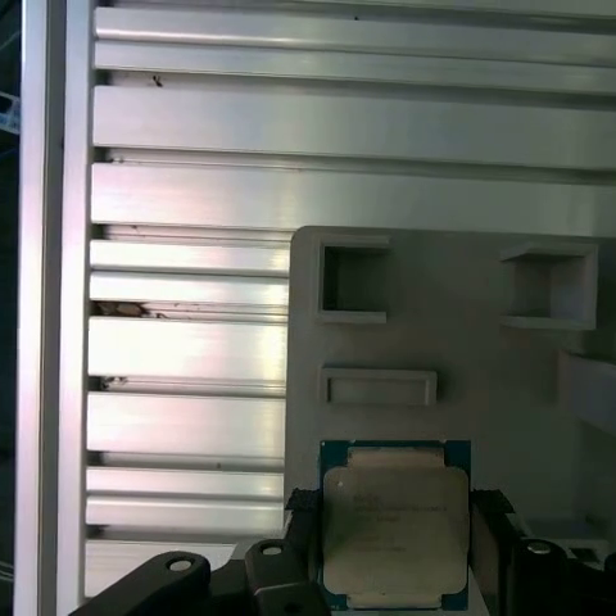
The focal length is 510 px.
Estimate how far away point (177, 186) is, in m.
0.261
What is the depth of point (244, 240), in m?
0.264
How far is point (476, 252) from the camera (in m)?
0.259
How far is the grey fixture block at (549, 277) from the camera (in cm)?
23.1
